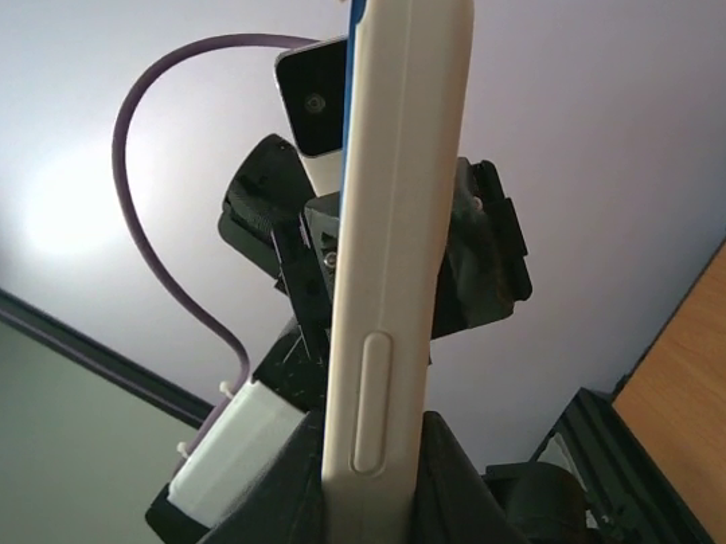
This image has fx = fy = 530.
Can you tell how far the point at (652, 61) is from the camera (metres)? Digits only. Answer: 0.585
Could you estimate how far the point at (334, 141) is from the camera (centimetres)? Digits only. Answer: 22.0
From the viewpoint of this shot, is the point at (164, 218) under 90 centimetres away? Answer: yes
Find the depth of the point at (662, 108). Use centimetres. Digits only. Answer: 59.4
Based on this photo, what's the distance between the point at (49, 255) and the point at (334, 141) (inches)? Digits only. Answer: 27.3
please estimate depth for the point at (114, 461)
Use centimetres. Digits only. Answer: 86.6
